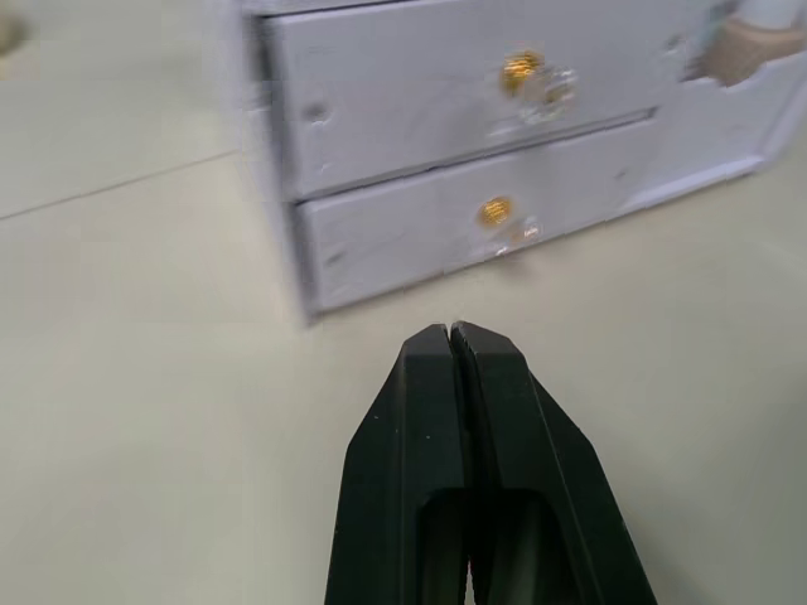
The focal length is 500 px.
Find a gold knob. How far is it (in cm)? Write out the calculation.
Position in the image: (497, 211)
Edges: (480, 220), (511, 204)
Size in pixels = √((511 − 480)² + (220 − 204)²) = 35 px
Real size ≈ 1.4 cm
Depth = focal length × real size ÷ size in pixels = 500 × 1.4 ÷ 35 = 20.0 cm
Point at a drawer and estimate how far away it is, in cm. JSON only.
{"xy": [394, 93], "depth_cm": 14.3}
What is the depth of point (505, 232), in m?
0.210
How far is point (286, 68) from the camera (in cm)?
12.7
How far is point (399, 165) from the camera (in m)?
0.163
